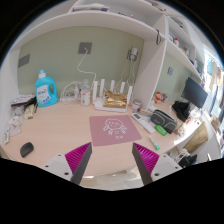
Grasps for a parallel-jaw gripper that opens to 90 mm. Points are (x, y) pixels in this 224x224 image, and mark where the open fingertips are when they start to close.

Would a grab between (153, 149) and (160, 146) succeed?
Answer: Yes

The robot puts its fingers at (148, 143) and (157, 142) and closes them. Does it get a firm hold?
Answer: Yes

